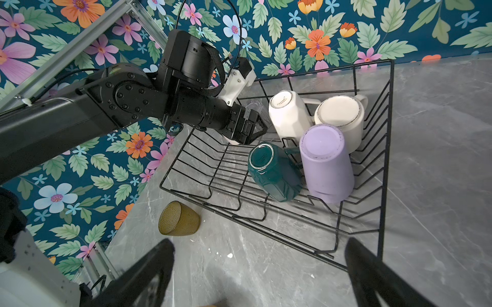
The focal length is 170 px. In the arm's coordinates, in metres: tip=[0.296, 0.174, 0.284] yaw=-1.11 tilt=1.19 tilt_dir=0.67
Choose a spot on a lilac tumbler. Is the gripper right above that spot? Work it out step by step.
Lilac tumbler: at (327, 165)
Going straight down, the gripper lands at: (330, 281)
Error right in the image ≈ 0.045 m
Error up in the image ≈ 0.111 m
Image right, in the arm's axes = (cos(yaw), sin(yaw)) = (cos(-1.11), sin(-1.11)) = (0.445, -0.896)
Image up, in the arm's axes = (-sin(yaw), cos(yaw)) = (0.896, 0.445)
Move = error right * image right + error up * image up = 0.045 * (0.445, -0.896) + 0.111 * (0.896, 0.445) = (0.119, 0.009) m
Target = tip + move = (0.296, 0.174) + (0.119, 0.009) = (0.415, 0.183) m
Length of the move = sqrt(0.119^2 + 0.009^2) = 0.119 m
Lined up (within 0.02 m)? 0.119 >= 0.02, so no
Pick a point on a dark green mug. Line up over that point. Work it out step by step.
Dark green mug: at (274, 172)
Going straight down, the gripper lands at: (330, 281)
Error right in the image ≈ -0.035 m
Error up in the image ≈ 0.132 m
Image right, in the arm's axes = (cos(yaw), sin(yaw)) = (cos(-1.11), sin(-1.11)) = (0.445, -0.896)
Image up, in the arm's axes = (-sin(yaw), cos(yaw)) = (0.896, 0.445)
Move = error right * image right + error up * image up = -0.035 * (0.445, -0.896) + 0.132 * (0.896, 0.445) = (0.103, 0.090) m
Target = tip + move = (0.296, 0.174) + (0.103, 0.090) = (0.399, 0.264) m
Length of the move = sqrt(0.103^2 + 0.090^2) = 0.137 m
Lined up before moving (within 0.02 m)? 0.137 >= 0.02, so no
